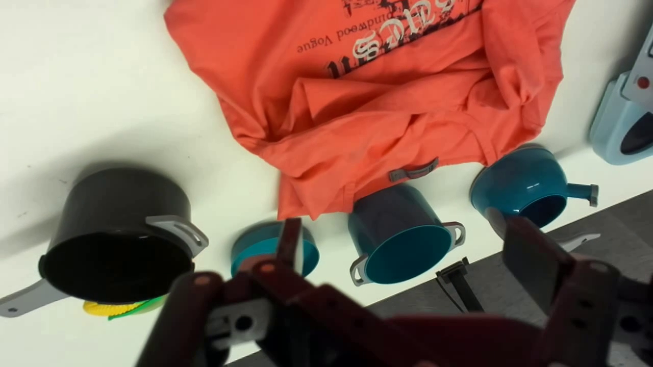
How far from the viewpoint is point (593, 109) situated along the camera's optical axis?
1.638 feet

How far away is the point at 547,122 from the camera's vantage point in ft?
1.602

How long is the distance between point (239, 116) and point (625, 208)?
1001mm

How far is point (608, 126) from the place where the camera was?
0.472m

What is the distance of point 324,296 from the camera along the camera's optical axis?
94 mm

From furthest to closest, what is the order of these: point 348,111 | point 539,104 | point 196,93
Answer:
point 539,104
point 348,111
point 196,93

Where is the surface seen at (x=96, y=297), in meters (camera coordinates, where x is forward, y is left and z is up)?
(0.334, 0.206, -0.101)

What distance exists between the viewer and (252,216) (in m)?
0.452

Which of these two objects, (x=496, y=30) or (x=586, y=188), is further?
(x=586, y=188)

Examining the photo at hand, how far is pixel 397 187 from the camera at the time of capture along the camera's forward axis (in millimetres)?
478

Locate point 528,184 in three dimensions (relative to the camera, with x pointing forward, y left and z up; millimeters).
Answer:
(474, -254, 0)

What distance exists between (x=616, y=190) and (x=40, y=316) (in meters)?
0.927

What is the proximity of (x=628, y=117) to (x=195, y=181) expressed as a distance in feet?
1.679

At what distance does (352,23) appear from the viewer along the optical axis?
32.0 cm

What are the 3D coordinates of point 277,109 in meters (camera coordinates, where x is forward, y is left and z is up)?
(0.351, 0.047, 0.071)

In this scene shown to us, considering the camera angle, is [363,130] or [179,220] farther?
[363,130]

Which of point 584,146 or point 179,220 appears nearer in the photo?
point 179,220

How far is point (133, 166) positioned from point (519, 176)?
0.448 metres

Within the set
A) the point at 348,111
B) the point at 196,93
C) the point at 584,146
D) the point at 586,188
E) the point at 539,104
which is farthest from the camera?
the point at 584,146

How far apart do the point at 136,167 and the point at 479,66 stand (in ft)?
1.146

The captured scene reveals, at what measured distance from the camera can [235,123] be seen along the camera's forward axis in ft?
1.117

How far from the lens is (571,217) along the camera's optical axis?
2.380 ft

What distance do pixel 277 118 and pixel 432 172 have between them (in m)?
0.235
